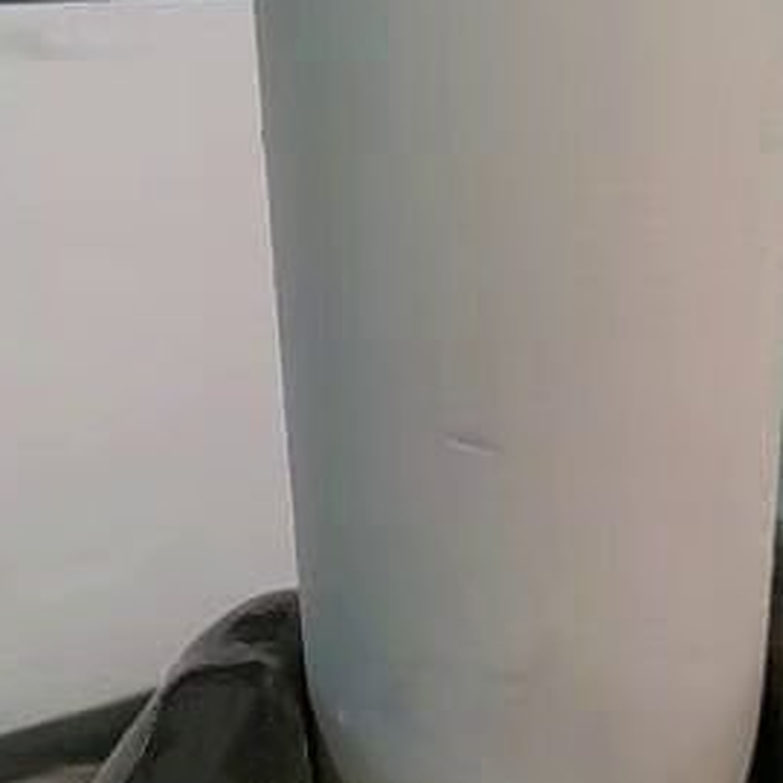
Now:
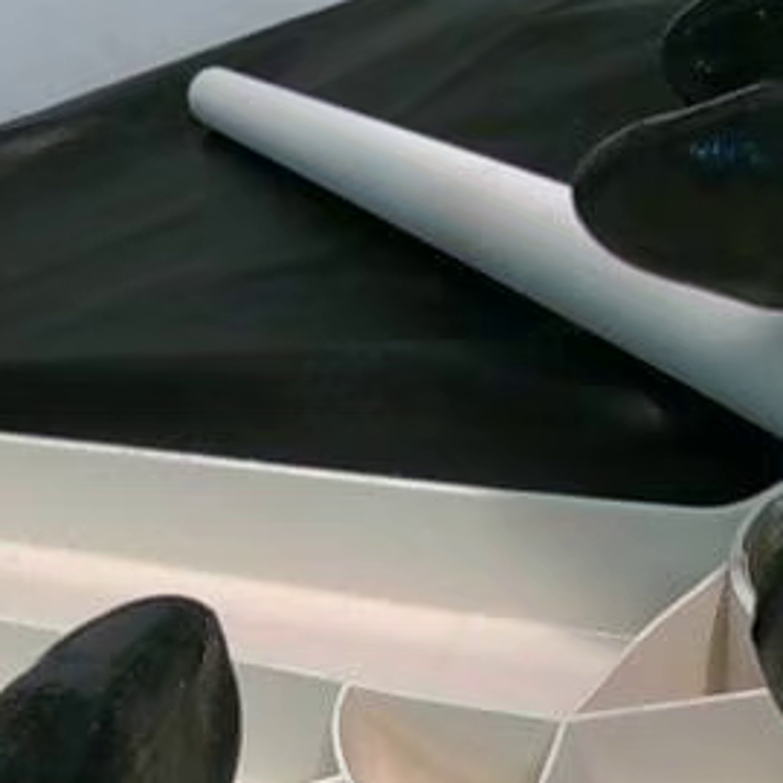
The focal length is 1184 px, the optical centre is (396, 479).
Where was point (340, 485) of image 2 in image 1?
out of view
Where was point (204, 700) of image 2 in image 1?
on the gripper
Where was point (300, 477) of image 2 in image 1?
out of view
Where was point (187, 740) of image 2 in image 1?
on the gripper
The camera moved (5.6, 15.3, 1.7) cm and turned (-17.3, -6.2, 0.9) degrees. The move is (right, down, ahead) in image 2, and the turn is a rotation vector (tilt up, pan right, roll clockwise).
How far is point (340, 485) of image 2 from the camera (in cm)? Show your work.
In image 1: out of view, so can't triangulate
Estimated depth ≈ 23.9 cm
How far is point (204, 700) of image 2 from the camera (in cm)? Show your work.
In image 1: it moves with the camera, so can't triangulate
Estimated depth ≈ 9.1 cm
